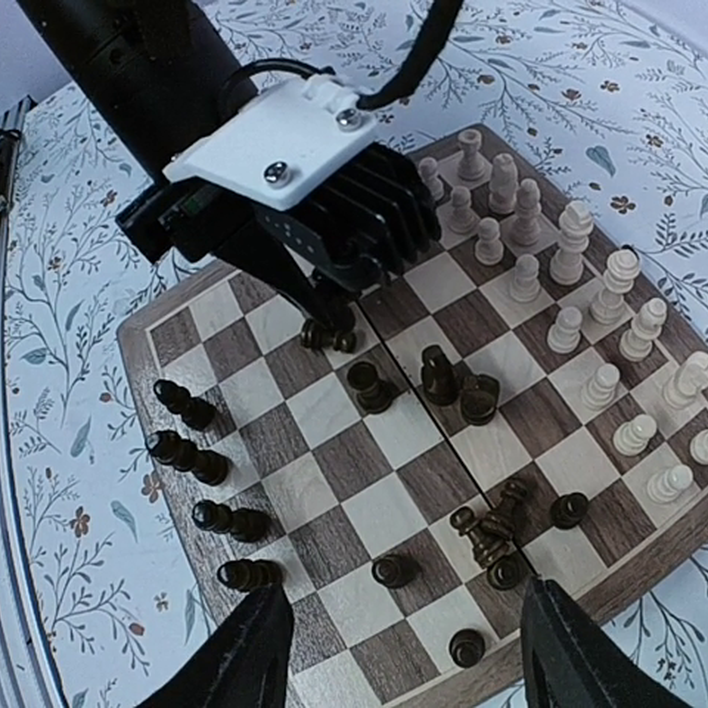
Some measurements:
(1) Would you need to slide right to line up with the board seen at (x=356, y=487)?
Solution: Nope.
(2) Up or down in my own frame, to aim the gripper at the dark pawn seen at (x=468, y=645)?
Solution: The gripper should go down.
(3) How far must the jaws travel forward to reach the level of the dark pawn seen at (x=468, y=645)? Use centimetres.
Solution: 5.1 centimetres or so.
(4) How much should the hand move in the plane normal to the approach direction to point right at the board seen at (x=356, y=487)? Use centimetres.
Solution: It's 1.9 centimetres left and 6.8 centimetres down in the gripper's frame.
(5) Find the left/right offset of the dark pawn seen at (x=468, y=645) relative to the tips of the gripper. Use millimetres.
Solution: Close to 29 millimetres right.
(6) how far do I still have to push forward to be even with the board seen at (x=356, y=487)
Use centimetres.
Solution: Around 11.7 centimetres forward.
